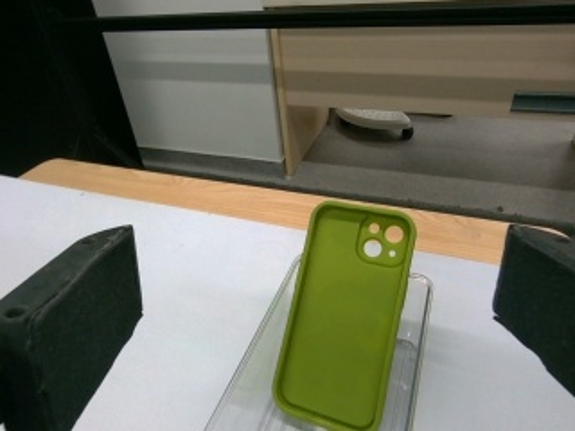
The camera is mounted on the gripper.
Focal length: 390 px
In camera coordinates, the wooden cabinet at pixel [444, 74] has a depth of 124.5 cm.
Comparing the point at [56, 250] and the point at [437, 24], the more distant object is the point at [437, 24].
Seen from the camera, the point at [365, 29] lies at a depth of 124.8 cm.
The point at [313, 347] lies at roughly 27.5 cm from the camera.
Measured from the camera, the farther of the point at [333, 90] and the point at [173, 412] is the point at [333, 90].
